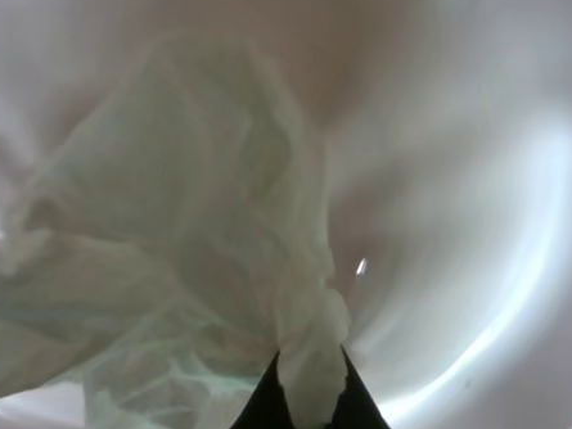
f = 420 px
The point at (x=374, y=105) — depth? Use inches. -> 3 in.
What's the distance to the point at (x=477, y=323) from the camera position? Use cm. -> 10 cm.
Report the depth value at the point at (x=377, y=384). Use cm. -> 11 cm.
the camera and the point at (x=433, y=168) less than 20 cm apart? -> Yes.
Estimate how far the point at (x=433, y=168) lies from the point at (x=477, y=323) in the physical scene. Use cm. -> 4 cm.
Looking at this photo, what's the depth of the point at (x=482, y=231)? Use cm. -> 9 cm.
